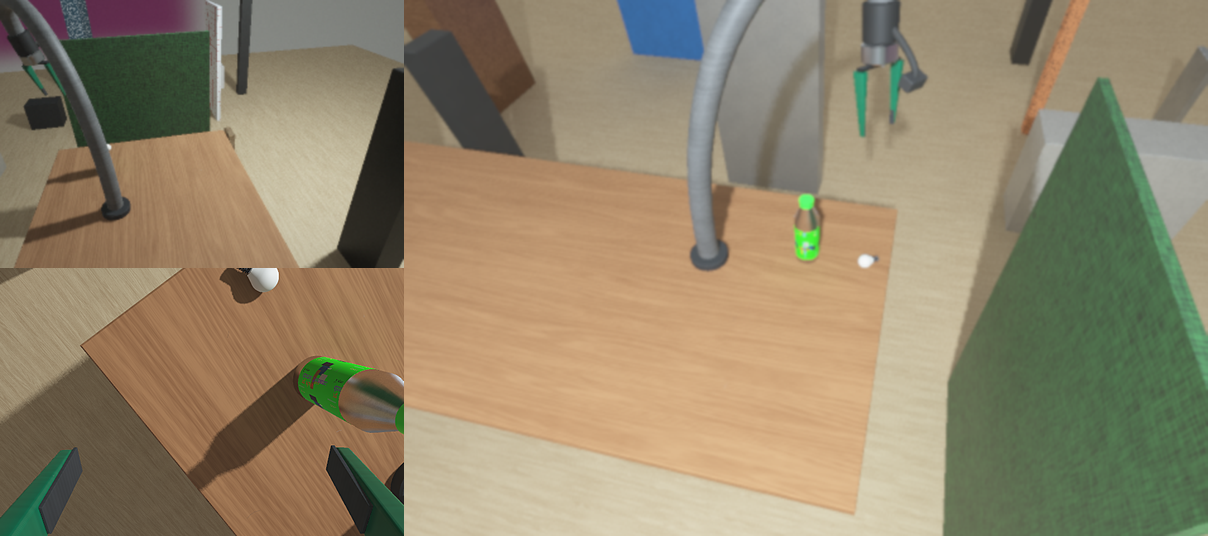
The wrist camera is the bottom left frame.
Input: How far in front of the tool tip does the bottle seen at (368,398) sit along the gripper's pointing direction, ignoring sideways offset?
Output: about 149 millimeters
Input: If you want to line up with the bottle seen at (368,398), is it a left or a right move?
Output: right
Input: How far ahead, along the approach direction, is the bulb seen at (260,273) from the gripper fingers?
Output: about 268 millimeters
